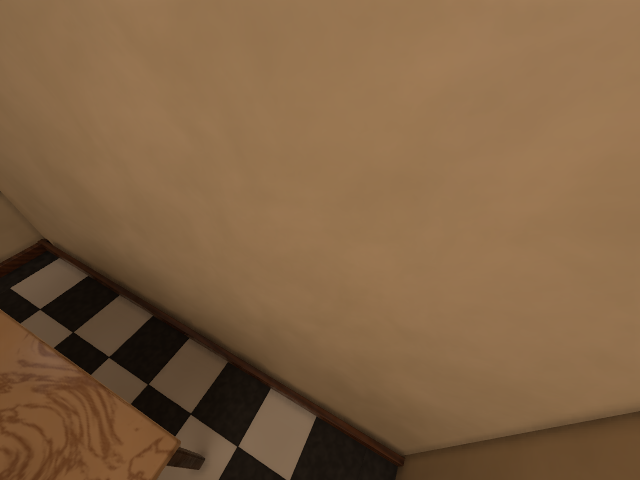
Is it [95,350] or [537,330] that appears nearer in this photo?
[537,330]

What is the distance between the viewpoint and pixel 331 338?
3.242 feet

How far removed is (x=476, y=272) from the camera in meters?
0.515

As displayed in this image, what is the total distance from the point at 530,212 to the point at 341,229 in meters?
0.343

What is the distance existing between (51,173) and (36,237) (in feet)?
4.924

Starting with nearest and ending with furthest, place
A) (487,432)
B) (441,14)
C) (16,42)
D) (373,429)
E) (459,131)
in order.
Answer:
(441,14)
(459,131)
(16,42)
(487,432)
(373,429)

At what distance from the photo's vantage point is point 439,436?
3.689ft

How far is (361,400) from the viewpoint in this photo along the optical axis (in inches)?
50.14

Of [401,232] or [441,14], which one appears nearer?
[441,14]

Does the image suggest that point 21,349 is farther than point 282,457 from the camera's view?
No

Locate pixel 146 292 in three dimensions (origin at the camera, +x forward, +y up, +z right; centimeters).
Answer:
(182.9, -37.0, -122.4)

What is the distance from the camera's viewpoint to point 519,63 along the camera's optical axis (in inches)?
12.05

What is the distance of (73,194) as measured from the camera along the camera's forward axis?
4.073 feet

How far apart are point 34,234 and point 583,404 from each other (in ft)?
11.054

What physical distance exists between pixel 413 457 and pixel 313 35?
189.6cm

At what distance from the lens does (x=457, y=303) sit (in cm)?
59.0

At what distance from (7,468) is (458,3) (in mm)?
1601

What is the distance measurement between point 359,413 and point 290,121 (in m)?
1.521

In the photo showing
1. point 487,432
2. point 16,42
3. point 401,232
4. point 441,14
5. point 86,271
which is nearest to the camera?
point 441,14

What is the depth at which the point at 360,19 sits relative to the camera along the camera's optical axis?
13.61 inches

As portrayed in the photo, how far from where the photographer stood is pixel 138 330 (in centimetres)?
188.1

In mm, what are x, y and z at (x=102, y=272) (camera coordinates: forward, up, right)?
(2056, -258, -1725)

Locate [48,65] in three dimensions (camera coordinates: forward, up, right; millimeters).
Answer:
(703, 473, -736)
